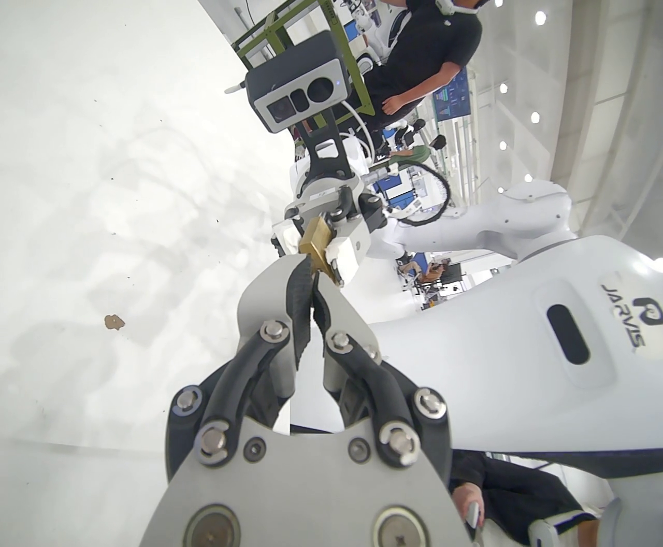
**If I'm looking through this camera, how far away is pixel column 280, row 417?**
31.9 cm

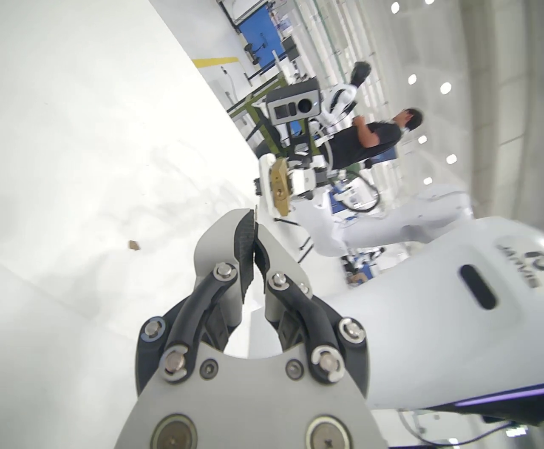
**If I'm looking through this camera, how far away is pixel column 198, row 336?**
6.8 cm

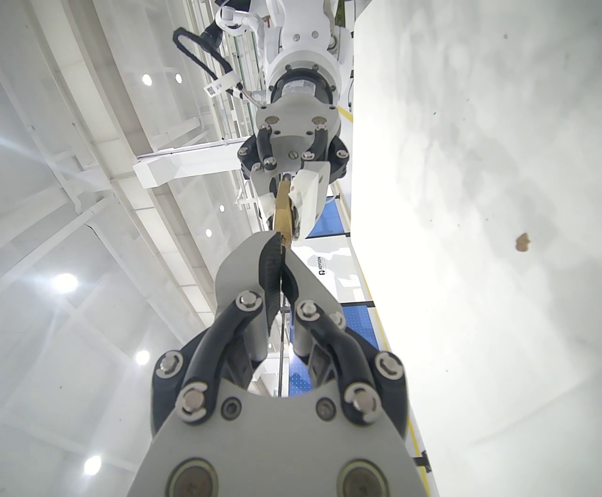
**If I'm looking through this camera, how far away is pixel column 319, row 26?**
21.6 cm

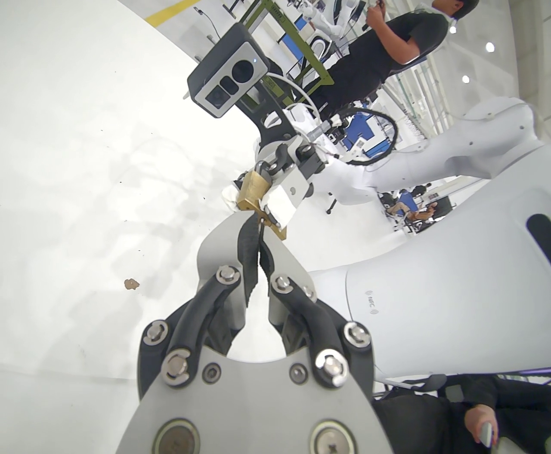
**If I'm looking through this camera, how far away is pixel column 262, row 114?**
22.6 cm

